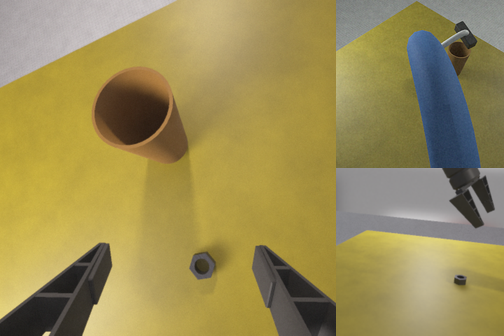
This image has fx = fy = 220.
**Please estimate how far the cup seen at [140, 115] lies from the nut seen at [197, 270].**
Approximately 0.190 m.

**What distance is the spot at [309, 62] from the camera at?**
Somewhere near 0.264 m.

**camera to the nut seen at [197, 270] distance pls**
Estimated at 0.248 m.

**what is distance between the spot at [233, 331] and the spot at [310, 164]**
Close to 0.202 m.

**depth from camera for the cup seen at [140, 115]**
About 0.262 m.

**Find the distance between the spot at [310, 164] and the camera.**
It's about 0.242 m away.

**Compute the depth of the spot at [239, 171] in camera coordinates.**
Maybe 0.264 m.

